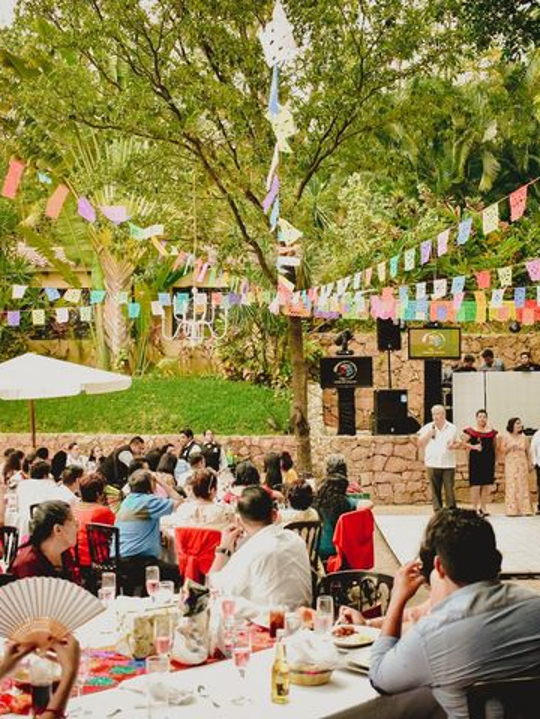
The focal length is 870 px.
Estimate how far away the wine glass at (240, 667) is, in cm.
306.1
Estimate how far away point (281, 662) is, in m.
2.88
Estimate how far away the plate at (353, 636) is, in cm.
345.9
